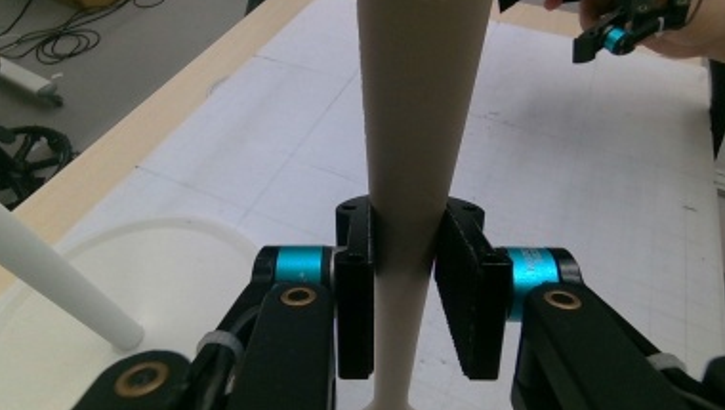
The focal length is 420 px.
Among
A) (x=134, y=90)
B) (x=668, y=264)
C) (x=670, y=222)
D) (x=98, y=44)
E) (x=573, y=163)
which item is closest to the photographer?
(x=668, y=264)

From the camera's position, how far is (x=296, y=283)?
7.3 cm

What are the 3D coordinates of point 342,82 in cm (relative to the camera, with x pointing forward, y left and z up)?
(47.2, 2.3, 13.8)

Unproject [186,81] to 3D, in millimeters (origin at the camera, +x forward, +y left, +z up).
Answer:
(498, 211, 148)

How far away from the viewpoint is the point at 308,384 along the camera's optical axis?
51mm

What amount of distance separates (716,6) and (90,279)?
0.538 m

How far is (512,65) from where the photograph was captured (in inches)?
19.33

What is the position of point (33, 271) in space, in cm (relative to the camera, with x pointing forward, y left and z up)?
(20.1, 16.0, -3.3)

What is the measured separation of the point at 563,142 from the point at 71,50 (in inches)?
76.57

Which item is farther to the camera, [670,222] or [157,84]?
[157,84]

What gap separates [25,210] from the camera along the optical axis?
37.6 centimetres

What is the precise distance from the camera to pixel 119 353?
0.274m

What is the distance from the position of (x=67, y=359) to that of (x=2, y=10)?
234.0 centimetres

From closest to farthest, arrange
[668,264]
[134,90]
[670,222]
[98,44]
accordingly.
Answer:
[668,264]
[670,222]
[134,90]
[98,44]

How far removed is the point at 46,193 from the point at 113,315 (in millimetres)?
212

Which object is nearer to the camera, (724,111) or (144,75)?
(724,111)

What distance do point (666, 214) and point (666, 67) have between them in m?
0.236

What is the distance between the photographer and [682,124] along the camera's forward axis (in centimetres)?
42.5

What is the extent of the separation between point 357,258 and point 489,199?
310 millimetres

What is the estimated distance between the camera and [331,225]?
351mm

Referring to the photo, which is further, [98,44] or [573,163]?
[98,44]

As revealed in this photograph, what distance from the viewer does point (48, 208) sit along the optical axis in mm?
375

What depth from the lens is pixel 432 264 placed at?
120 mm
